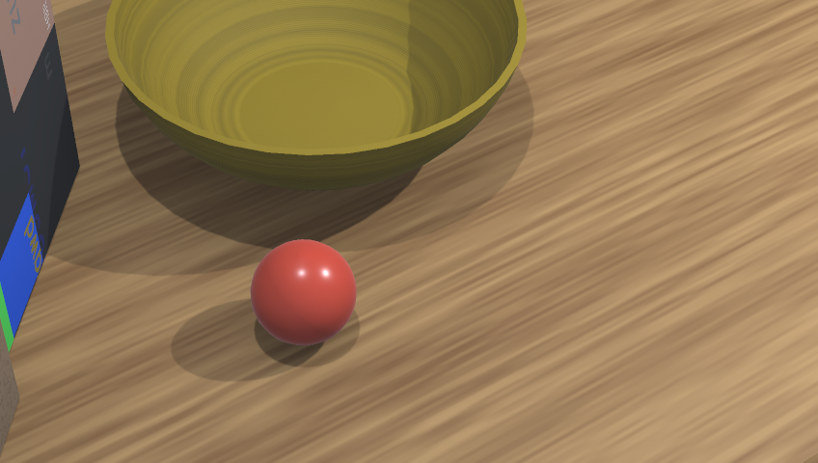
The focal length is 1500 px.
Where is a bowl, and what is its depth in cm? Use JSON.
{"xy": [315, 81], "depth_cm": 58.4}
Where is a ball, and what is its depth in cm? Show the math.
Location: (303, 292)
Opposite edges: (266, 255), (340, 329)
Span in pixels = √((340 - 266)² + (329 - 255)²) = 105 px
Actual span ≈ 3.3 cm
Distance = focal length × actual span / span in pixels = 1500 × 3.3 / 105 = 47.1 cm
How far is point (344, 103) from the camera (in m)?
0.575
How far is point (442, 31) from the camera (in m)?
0.585
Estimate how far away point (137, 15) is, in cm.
55.7
